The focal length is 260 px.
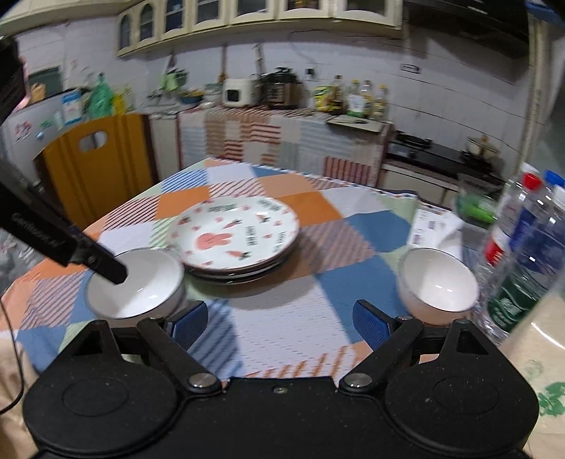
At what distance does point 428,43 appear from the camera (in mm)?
1029

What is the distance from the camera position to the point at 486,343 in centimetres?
6.4

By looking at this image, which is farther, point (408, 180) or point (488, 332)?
point (408, 180)

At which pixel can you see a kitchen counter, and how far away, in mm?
(290, 134), 1343 mm

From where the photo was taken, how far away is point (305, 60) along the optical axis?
142.3cm

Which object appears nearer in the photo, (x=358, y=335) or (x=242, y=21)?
(x=358, y=335)

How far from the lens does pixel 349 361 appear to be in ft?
0.863

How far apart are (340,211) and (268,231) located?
184mm

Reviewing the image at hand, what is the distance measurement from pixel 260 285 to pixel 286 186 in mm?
324

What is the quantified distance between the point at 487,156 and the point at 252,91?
1.482 meters

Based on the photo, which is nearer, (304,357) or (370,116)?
(304,357)

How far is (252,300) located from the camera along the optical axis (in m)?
0.336

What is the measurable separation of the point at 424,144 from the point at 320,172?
628 millimetres

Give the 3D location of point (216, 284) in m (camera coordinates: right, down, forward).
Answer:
(-0.078, 0.049, 0.322)

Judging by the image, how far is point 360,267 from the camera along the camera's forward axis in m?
0.388

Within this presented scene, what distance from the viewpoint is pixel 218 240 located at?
397mm

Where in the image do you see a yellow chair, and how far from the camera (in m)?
[95,166], 0.617 m

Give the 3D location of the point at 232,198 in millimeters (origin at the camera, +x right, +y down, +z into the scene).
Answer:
(-83, -83, 459)

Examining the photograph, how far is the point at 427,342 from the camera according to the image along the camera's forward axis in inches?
2.99
